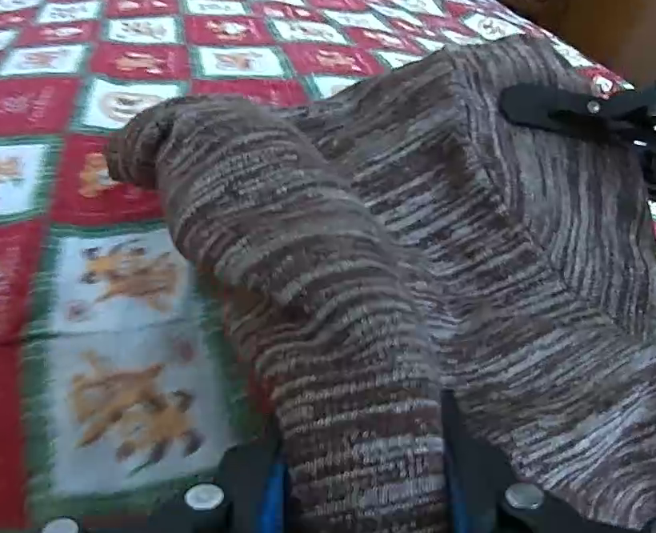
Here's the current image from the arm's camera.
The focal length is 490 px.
- What's the z-distance of the point at (524, 214) from the camera? Use a full sentence.
- Measured from the camera, the point at (524, 214) is 16.7 centimetres away.
- depth of the point at (217, 141)
Use a full sentence.
- In this image, the depth of the point at (217, 141) is roughly 14.7 centimetres.
- Estimate how far the point at (42, 93) lies from the point at (86, 487) in the physical scene. Use a full sentence.
- The point at (86, 487) and the point at (42, 93) are 32.3 centimetres apart.
- How much farther off is the point at (42, 93) than the point at (490, 80)? Use a full sentence.
- Taking the point at (490, 80) as the reference, the point at (42, 93) is farther away by 15.0 centimetres.
- Would you say the point at (218, 24) or the point at (86, 487) is farther from the camera? Use a full sentence.
- For the point at (218, 24) versus the point at (86, 487), the deeper object is the point at (218, 24).
- Find the distance between the point at (94, 524) and the camera. Use a full sentence.
- Along the camera's viewing axis, the point at (94, 524) is 13.8 centimetres out.
- Say how far the point at (524, 214) is from the point at (217, 141). Use a full sentence.
- The direct distance between the point at (524, 214) and the point at (217, 141) works out to 10.9 centimetres.
